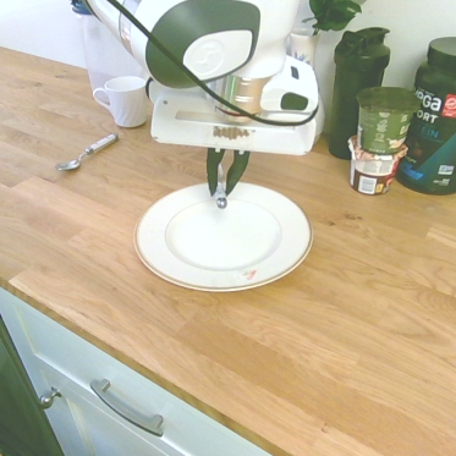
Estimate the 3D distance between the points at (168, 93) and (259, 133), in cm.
11.7
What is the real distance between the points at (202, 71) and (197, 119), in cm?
14.2
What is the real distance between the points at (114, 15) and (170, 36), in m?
0.07
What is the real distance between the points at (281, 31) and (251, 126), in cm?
13.0
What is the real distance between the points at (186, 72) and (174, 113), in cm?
14.5
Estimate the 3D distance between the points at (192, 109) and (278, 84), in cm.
10.4
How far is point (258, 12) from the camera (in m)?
0.41
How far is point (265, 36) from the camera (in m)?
0.45
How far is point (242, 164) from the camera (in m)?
0.62
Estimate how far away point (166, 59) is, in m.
0.40
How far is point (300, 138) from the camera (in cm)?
57.7
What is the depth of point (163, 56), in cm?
39.7
